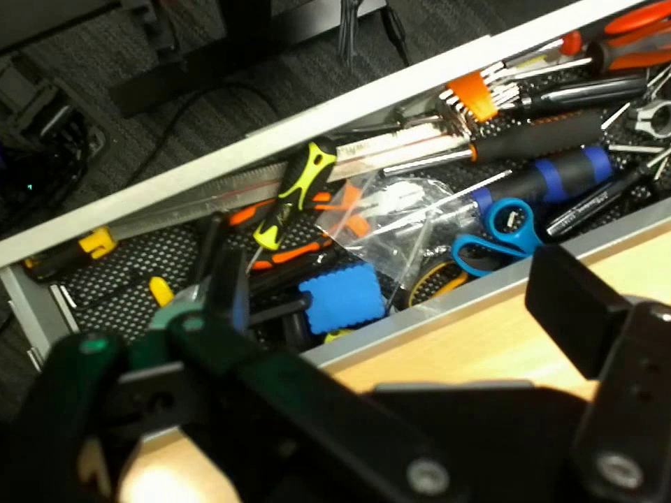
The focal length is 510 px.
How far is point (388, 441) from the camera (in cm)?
7.1
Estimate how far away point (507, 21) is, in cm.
133.1
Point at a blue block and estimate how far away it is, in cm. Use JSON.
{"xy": [342, 296], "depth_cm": 45.8}
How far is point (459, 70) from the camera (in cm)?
42.2
